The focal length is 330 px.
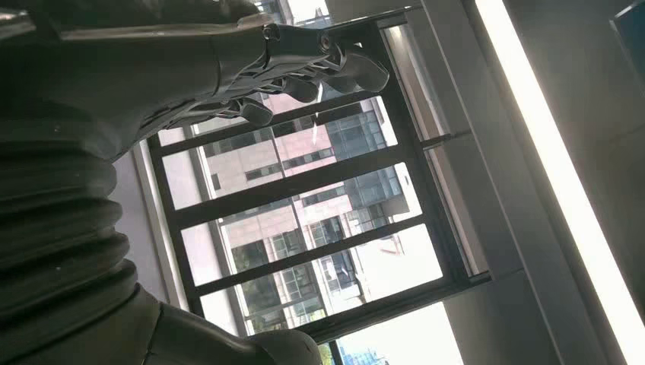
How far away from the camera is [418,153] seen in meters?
2.090

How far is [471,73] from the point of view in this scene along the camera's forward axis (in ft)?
6.192

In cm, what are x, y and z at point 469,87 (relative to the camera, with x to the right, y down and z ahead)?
(84.9, -56.4, 189.3)

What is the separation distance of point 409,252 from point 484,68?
1.193 meters

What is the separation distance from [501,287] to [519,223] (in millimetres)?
426

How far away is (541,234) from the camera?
1.943m

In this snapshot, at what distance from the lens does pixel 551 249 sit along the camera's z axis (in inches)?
76.34

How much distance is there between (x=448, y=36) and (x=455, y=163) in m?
0.761

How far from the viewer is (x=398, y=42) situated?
2.116 meters

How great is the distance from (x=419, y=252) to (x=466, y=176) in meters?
0.570

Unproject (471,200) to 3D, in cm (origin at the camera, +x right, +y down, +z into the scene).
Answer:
(93.9, 9.9, 207.7)

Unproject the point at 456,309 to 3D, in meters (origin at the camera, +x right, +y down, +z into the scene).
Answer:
(0.840, 0.779, 2.052)

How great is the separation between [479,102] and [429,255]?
986 mm

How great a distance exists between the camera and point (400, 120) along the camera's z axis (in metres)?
2.067

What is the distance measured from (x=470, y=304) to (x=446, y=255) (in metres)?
0.331

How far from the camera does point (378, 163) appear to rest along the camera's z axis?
2.083 meters

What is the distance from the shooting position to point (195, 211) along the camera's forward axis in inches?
78.69

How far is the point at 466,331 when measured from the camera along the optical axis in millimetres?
2039
